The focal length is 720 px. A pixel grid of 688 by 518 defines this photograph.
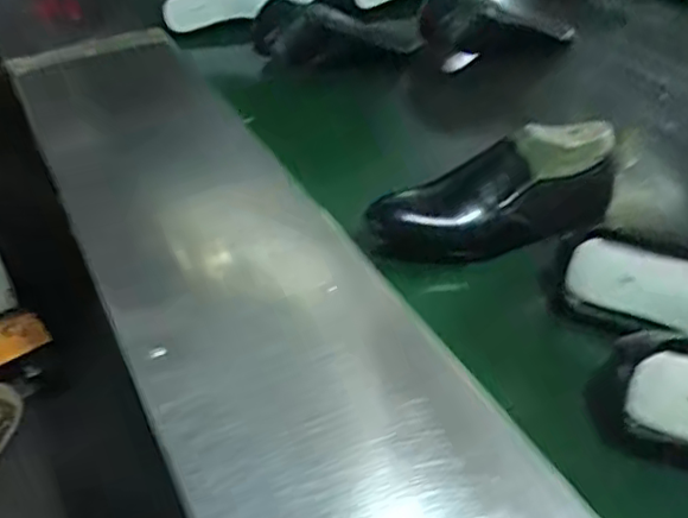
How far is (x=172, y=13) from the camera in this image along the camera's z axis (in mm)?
1065

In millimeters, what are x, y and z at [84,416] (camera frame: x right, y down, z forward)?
(-551, 334, 1532)

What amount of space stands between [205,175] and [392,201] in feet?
2.042

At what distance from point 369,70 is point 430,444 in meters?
0.793

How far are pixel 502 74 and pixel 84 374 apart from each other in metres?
1.005

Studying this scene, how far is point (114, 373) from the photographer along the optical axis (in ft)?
4.891

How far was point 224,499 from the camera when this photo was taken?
0.462 metres

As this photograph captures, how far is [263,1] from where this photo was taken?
1.082 meters

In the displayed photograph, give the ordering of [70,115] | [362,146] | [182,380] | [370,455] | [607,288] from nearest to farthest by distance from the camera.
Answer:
[370,455] < [182,380] < [607,288] < [70,115] < [362,146]

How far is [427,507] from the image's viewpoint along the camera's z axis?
1.476 ft

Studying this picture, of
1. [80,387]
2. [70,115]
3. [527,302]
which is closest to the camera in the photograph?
[527,302]

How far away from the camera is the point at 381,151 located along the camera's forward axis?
4.397ft

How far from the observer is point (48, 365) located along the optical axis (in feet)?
4.801

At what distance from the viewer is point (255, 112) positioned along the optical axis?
3.791 ft

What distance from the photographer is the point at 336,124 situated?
4.136 feet

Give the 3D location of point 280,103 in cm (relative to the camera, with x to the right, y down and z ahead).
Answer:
(-10.3, -25.0, 117.1)

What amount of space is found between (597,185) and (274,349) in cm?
37.0

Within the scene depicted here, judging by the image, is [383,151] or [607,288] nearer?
[607,288]

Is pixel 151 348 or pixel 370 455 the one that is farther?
pixel 151 348

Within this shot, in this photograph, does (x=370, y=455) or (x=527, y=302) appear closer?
(x=370, y=455)

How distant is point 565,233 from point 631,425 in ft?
0.820

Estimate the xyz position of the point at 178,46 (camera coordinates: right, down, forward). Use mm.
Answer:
(-247, -316, 1087)

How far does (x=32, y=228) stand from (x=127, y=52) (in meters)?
0.437
